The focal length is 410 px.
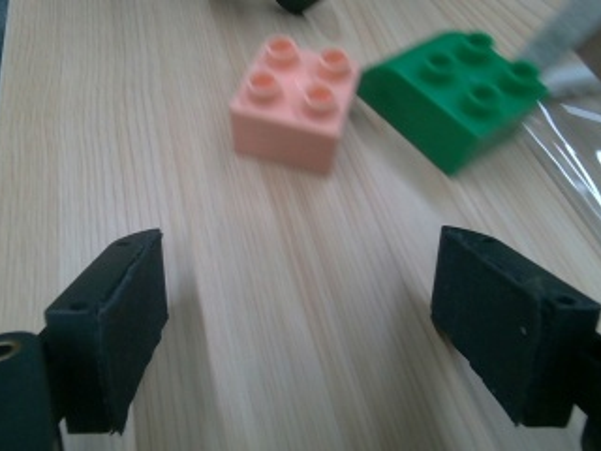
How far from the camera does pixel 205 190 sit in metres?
0.121

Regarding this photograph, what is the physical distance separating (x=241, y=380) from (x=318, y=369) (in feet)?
0.061

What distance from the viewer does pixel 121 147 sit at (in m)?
0.127

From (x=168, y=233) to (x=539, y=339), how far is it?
0.089 metres

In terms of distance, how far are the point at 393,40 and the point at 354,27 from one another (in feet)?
0.055

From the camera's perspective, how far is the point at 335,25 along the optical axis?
16.6cm

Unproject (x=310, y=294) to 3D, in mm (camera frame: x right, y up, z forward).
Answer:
(2, -18, 107)

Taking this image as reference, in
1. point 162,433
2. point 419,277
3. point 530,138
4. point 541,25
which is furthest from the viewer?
point 541,25

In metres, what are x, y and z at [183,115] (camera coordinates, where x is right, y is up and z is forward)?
(-0.040, 0.037, 0.135)

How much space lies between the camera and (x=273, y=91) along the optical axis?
0.111 metres

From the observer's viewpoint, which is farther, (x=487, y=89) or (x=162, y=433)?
(x=487, y=89)

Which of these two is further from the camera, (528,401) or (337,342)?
(337,342)

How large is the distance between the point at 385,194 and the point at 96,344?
91mm

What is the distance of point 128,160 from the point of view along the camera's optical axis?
125mm

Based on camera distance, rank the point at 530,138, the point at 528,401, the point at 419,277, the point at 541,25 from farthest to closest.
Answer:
the point at 541,25
the point at 530,138
the point at 419,277
the point at 528,401

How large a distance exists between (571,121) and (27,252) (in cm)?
17.5

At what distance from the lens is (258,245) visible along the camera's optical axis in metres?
0.113

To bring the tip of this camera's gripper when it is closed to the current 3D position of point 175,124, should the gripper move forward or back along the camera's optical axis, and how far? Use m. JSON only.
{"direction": "forward", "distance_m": 0.021}

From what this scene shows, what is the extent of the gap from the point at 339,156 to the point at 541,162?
0.209ft

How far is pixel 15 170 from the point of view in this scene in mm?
120

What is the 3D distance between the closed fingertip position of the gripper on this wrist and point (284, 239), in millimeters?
5

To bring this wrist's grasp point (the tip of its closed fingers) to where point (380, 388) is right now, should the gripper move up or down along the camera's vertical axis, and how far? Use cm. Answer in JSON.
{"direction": "down", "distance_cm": 3.1}

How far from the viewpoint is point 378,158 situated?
0.432ft

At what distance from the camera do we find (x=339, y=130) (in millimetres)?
110

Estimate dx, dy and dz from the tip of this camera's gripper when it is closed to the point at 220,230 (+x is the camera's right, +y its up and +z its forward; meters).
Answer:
(-0.022, 0.005, 0.002)

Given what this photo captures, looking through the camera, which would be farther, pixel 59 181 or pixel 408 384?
pixel 59 181

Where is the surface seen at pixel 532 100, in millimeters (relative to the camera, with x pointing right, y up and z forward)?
(66, 36, 122)
